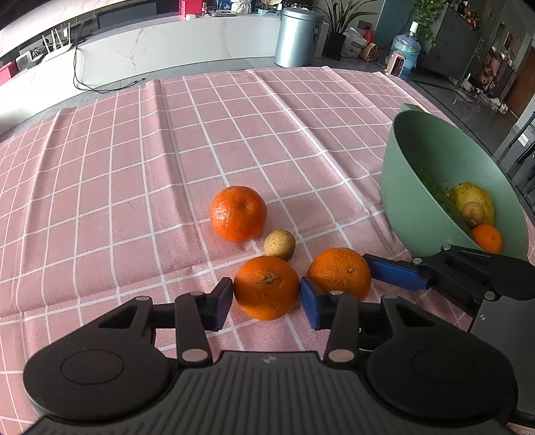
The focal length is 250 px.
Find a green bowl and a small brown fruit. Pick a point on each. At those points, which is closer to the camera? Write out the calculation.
Green bowl: at (422, 139), depth ~ 24.8 cm
Small brown fruit: at (279, 243), depth ~ 17.7 cm
Depths: 17.7 < 24.8
Closer: small brown fruit
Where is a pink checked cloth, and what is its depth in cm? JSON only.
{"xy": [110, 186], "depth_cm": 21.0}
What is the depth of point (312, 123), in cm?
30.5
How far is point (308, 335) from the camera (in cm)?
16.4
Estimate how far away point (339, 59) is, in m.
1.601
